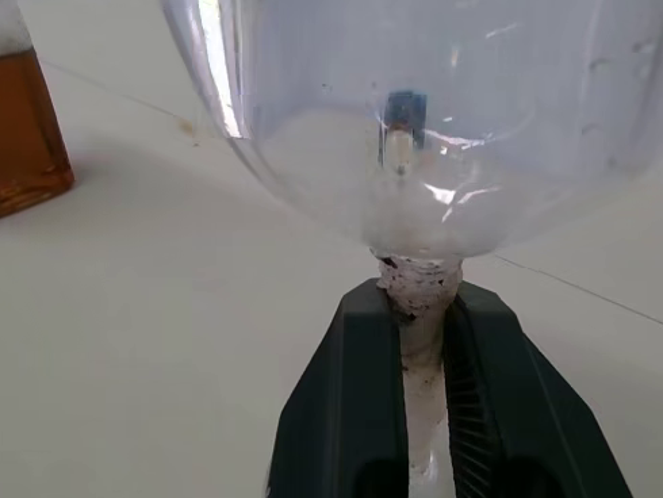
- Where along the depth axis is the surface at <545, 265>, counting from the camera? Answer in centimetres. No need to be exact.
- 20 cm or so.
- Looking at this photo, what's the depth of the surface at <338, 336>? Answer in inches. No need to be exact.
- Looks like 3 in.
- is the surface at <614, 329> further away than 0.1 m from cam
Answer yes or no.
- yes
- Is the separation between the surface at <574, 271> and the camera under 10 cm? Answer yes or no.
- no
